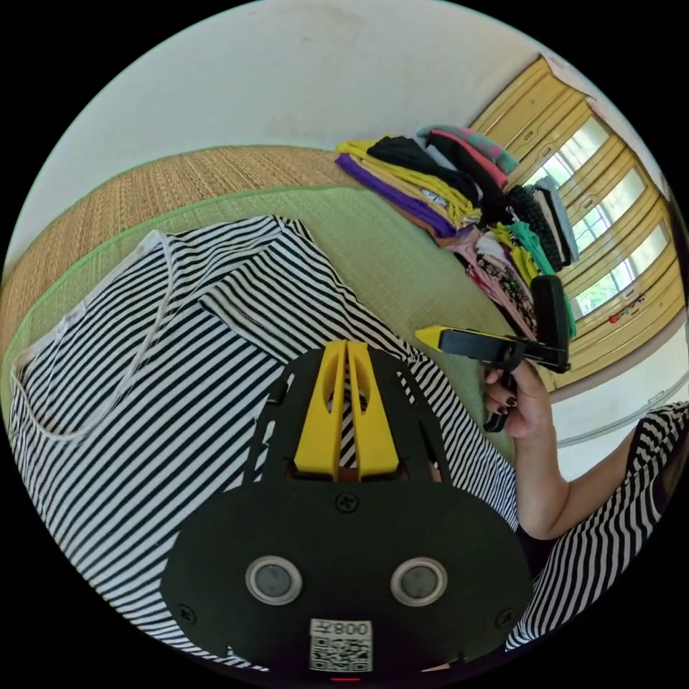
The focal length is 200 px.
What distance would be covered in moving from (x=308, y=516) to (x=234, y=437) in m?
0.166

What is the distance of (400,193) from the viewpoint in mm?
500

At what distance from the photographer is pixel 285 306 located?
0.245m

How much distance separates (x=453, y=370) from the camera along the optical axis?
34.1 centimetres

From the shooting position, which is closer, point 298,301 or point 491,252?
point 298,301

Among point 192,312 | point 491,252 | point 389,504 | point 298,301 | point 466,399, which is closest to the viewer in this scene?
point 389,504

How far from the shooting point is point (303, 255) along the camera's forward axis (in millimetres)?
284

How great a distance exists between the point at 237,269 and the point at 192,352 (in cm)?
12.2

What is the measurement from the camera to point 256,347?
212mm

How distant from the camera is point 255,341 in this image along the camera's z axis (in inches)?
8.37

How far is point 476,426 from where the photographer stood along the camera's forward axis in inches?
12.04

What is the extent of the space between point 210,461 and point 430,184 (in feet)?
2.439

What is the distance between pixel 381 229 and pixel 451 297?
241mm

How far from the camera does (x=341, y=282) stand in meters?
0.299

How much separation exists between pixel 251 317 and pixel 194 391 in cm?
10.6

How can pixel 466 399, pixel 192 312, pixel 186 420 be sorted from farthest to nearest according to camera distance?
pixel 466 399, pixel 192 312, pixel 186 420

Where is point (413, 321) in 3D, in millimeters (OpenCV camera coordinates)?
(116, -53, 352)

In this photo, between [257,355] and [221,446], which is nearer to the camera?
[221,446]

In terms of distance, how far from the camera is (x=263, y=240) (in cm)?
26.3

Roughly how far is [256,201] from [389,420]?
0.441 m

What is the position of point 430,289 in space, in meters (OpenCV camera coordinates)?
(0.185, -0.138, 0.424)

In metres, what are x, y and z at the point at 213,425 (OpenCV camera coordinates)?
(-0.133, 0.074, 0.163)

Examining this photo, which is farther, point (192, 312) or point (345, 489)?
point (192, 312)
